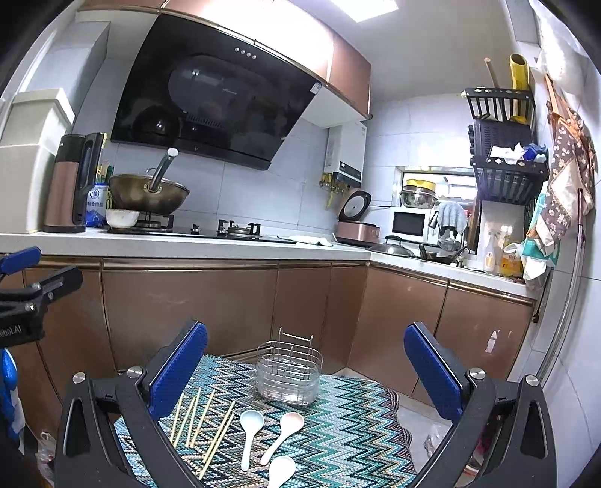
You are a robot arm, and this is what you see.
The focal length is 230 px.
What's the distance to the spot at pixel (296, 213) from the camera position? Answer in a sentence.
Measured from the camera, the spot at pixel (296, 213) is 155.1 cm away.
distance from camera to the spot at pixel (230, 119)? Answer in a sentence.
As far as I can tell, the spot at pixel (230, 119) is 86.8 cm from the camera.
Does the camera see the spot at pixel (368, 267) from a shorter distance than the spot at pixel (375, 190)? Reply YES or NO.
YES
Where along the depth axis is the spot at pixel (338, 312), counting from the camera? Answer in a sentence.
The z-distance from the camera to the spot at pixel (338, 312) is 110.4 cm.
